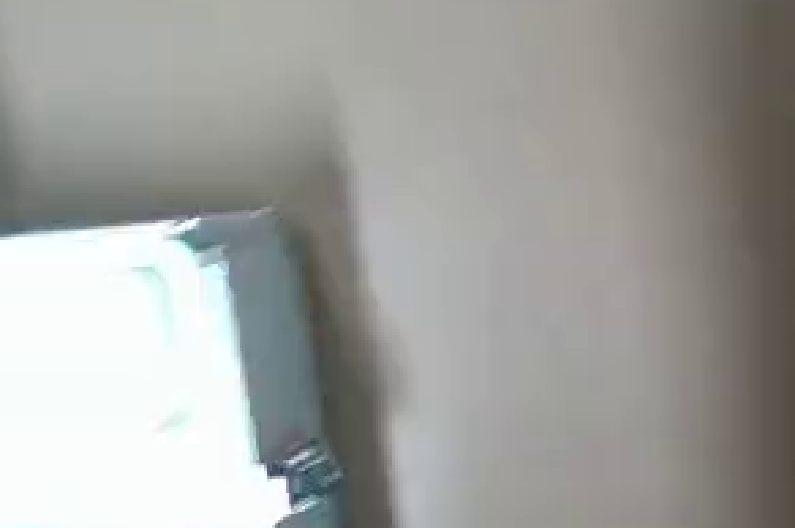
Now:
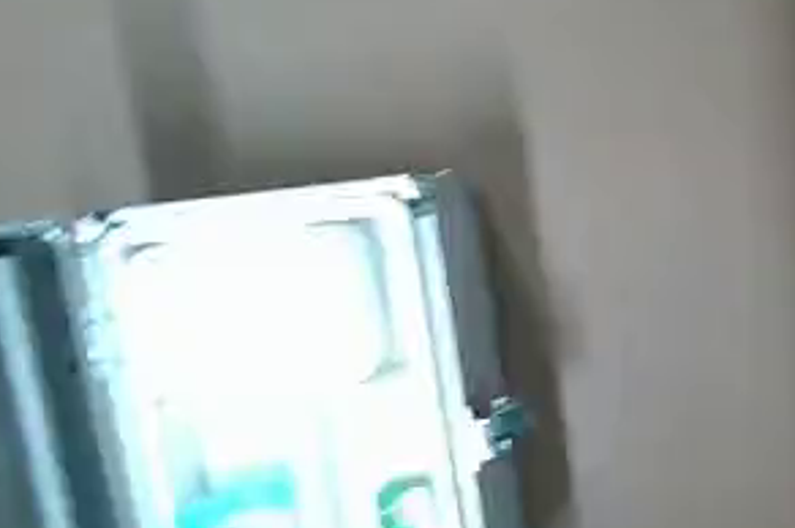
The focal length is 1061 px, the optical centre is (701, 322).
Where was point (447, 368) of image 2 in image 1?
[238, 424]
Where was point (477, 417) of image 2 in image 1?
[271, 476]
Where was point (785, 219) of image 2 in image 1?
[623, 263]
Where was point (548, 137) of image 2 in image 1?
[374, 174]
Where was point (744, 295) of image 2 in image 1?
[581, 341]
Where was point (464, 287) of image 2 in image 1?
[268, 333]
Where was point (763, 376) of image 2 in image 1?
[601, 425]
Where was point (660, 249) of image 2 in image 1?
[492, 292]
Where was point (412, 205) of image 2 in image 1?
[199, 249]
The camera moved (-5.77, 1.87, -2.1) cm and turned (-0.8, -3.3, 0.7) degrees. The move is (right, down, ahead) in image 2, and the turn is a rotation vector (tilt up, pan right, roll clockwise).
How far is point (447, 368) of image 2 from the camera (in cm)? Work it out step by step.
Match in image 1: (238, 424)
Lens distortion: small
Without the rotation = (238, 424) rotated by (0.8, 3.3, -0.7) degrees = (311, 412)
Shift in x = 311 - 447 = -136 px
Pixels from centre = 311 - 701 = -390 px
Depth = (focal length × move right - pixels from centre × move ahead) / shift = (1061 × (-5.77) - (-390) × (-2.1)) / (-136) = (-6121.97 - 819) / (-136) = -6940.97 / (-136) = 51.0 cm
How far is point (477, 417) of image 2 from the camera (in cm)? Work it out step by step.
Match in image 1: (271, 476)
Lens distortion: small
Without the rotation = (271, 476) rotated by (0.8, 3.3, -0.7) degrees = (343, 463)
Shift in x = 343 - 477 = -134 px
Pixels from centre = 343 - 701 = -358 px
Depth = (focal length × move right - pixels from centre × move ahead) / shift = (1061 × (-5.77) - (-358) × (-2.1)) / (-134) = (-6121.97 - 751.8) / (-134) = -6873.77 / (-134) = 51.3 cm
